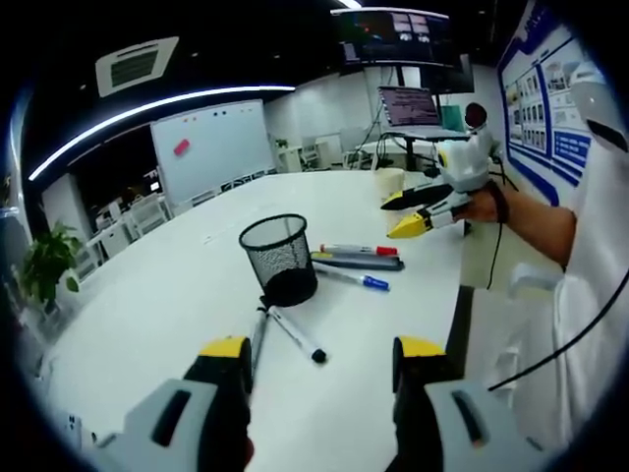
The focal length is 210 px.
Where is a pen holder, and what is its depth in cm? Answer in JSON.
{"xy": [285, 282], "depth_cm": 24.6}
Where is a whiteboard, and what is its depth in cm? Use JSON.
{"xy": [210, 147], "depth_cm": 115.7}
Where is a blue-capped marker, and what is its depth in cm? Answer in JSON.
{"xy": [335, 272], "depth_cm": 29.6}
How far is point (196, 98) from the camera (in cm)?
342.2
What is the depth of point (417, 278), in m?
0.263
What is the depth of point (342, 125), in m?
4.717
